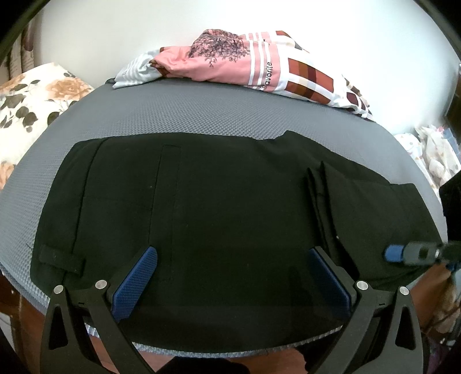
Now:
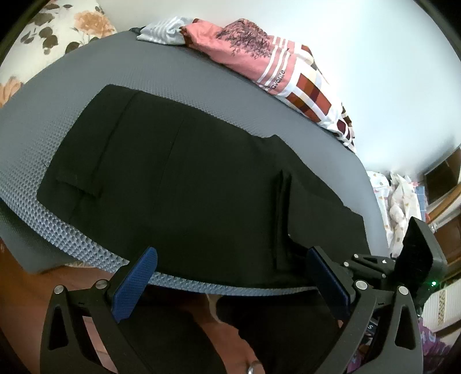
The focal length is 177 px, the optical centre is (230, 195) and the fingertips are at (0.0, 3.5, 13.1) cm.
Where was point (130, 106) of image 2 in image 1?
[97, 156]
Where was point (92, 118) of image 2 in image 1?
[63, 184]
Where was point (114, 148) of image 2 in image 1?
[88, 212]
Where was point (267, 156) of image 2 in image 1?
[285, 158]
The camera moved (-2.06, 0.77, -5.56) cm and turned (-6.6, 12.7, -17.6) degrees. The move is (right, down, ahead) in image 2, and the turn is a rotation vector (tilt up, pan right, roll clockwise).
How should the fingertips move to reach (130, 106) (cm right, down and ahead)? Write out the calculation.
Match in image 1: (97, 156)
Lens distortion: too large to triangulate
Estimated depth ≈ 14.5 cm
Right of the camera ≈ -10.4 cm
Down from the camera ≈ -9.2 cm
From the fingertips = (right, down, depth) - fingertips = (-10.4, -9.2, 14.5) - (0.0, 3.5, 13.1) = (-10.4, -12.7, 1.4) cm
Between the fingers? no
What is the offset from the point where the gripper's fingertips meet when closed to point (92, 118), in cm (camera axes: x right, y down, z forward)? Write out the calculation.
Match in image 1: (63, 184)
Lens distortion: too large to triangulate
Estimated depth ≈ 12.1 cm
Right of the camera ≈ -13.4 cm
Down from the camera ≈ -7.4 cm
From the fingertips = (right, down, depth) - fingertips = (-13.4, -7.4, 12.1) - (0.0, 3.5, 13.1) = (-13.4, -10.9, -1.0) cm
Between the fingers? no
